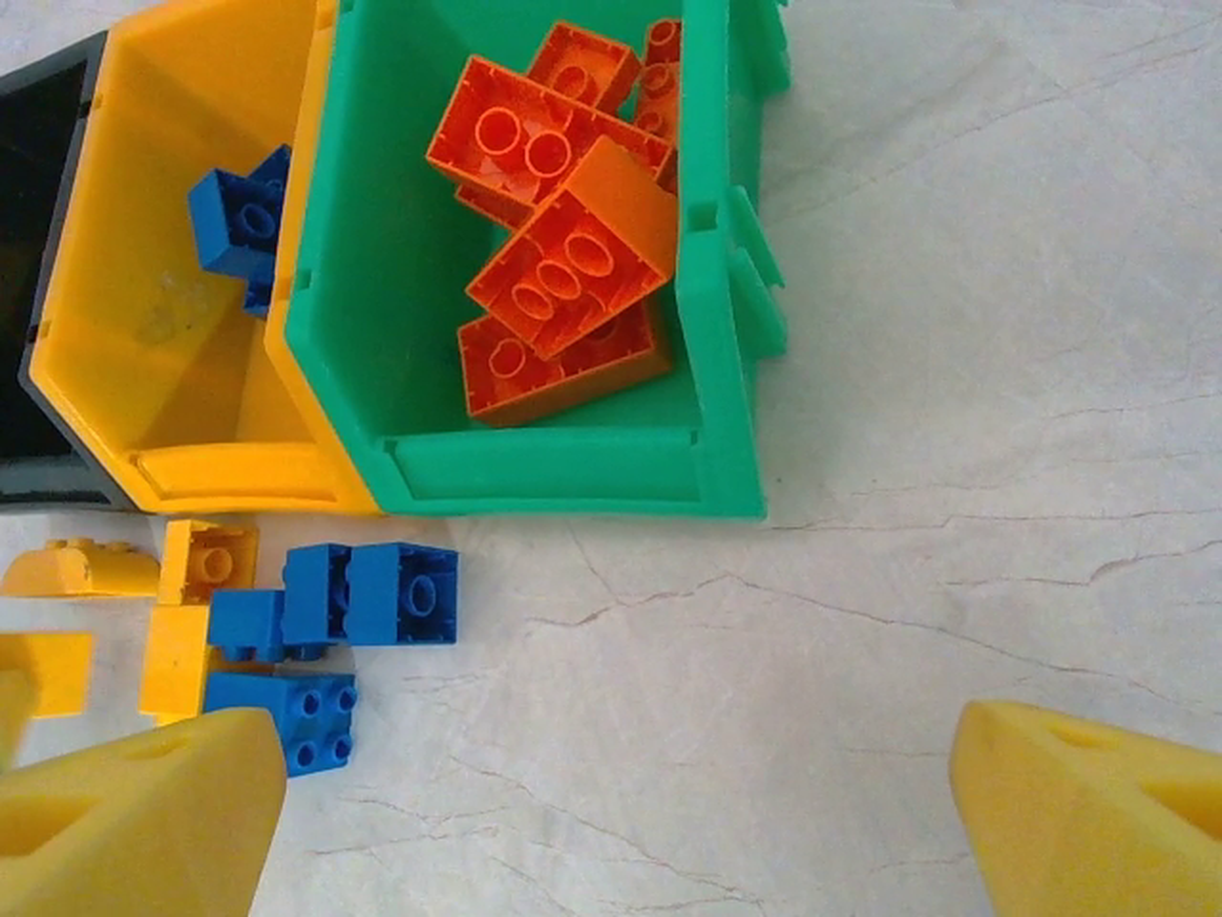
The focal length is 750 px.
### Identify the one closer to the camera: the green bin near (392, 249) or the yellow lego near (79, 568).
The green bin.

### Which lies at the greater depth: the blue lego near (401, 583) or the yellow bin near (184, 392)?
The yellow bin.

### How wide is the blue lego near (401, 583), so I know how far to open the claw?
3.5 cm.

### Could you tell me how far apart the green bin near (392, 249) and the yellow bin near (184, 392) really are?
12.7 cm.

